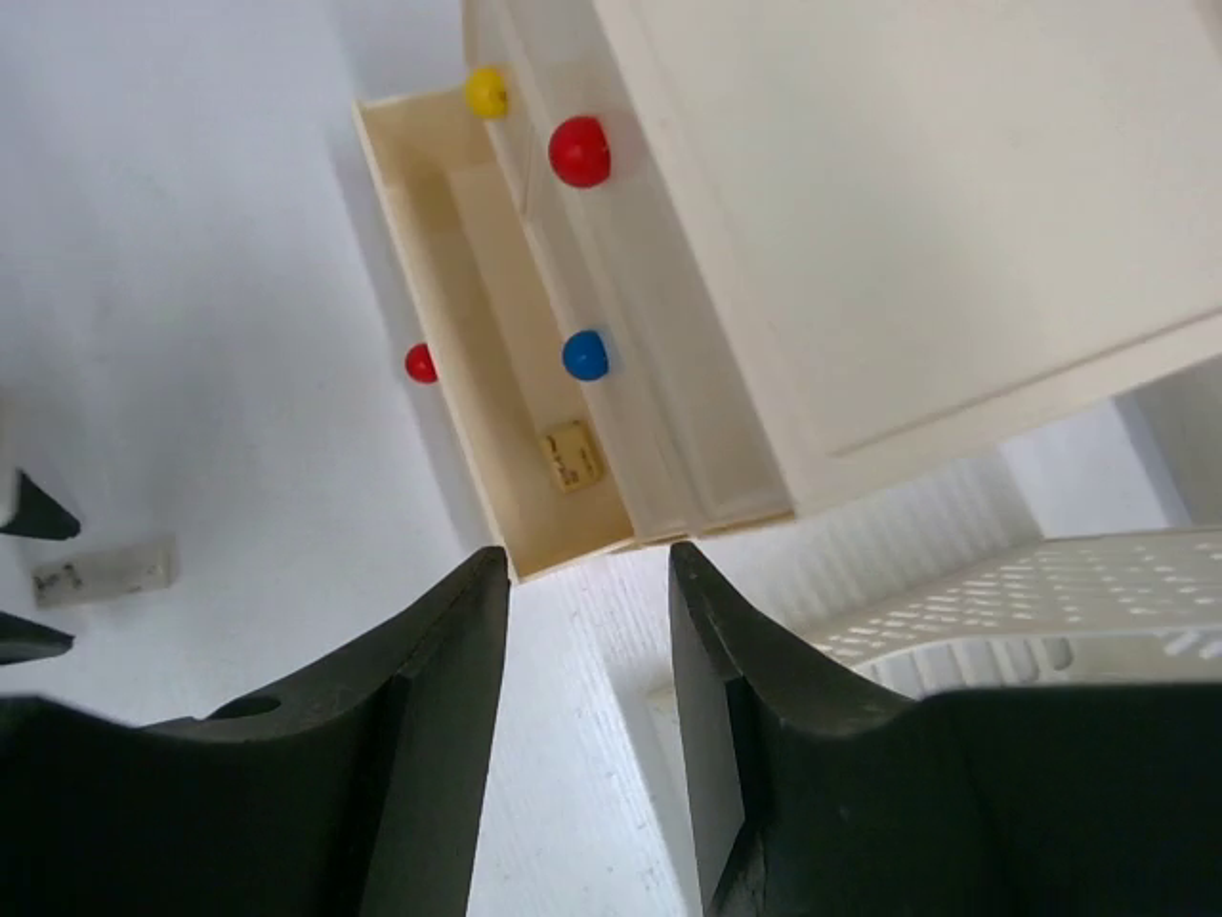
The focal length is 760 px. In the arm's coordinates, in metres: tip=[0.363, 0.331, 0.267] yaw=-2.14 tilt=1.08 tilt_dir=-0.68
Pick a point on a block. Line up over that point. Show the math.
Block: at (105, 570)
Where the gripper would land: (511, 593)
Gap right in the picture ≈ -0.185 m
Gap up in the picture ≈ 0.010 m
Picture right, in the arm's axes = (cos(yaw), sin(yaw)) = (cos(-2.14), sin(-2.14)) = (-0.539, -0.842)
Picture up, in the arm's axes = (-sin(yaw), cos(yaw)) = (0.842, -0.539)
Move = gap right · picture right + gap up · picture up = -0.185 · (-0.539, -0.842) + 0.010 · (0.842, -0.539) = (0.108, 0.150) m
New position = tip + move = (0.363, 0.331) + (0.108, 0.150) = (0.471, 0.481) m
Distance to move = √(0.108² + 0.150²) = 0.185 m
Lined up already (within 0.02 m)? 0.185 ≥ 0.02, so no
